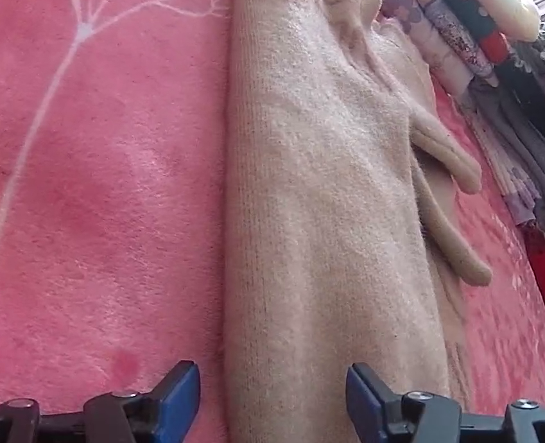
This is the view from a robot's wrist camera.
range to the tan sweater near (310, 234): 18.0 cm
range to the spot at (276, 411): 13.9 cm
Distance (the spot at (276, 411), the spot at (432, 141)): 23.8 cm
3D dist the tan sweater near (310, 234) to the spot at (337, 357): 4.8 cm
